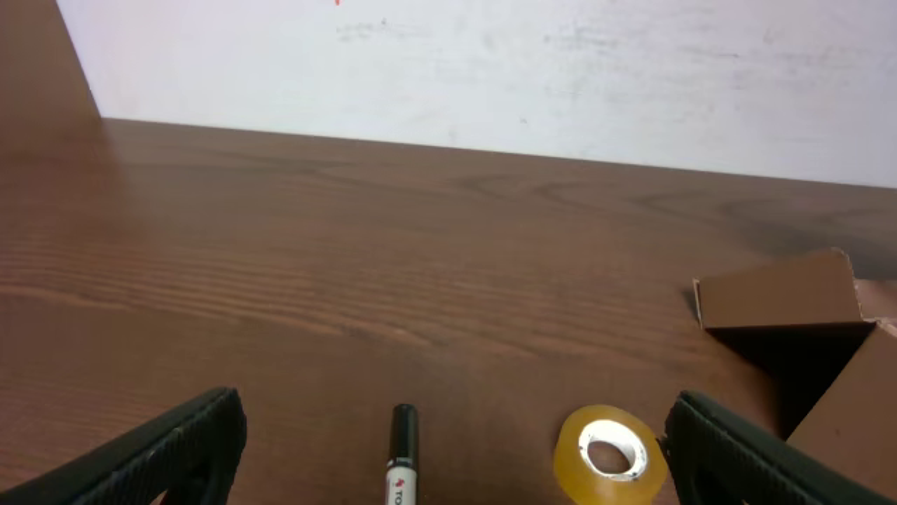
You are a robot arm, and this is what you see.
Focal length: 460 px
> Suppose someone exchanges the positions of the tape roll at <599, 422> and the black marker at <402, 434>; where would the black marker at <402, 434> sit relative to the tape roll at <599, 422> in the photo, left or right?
right
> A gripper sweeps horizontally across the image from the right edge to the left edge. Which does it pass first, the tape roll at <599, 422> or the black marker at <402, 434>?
the tape roll
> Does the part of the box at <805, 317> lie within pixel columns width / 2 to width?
yes
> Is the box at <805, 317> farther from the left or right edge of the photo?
left
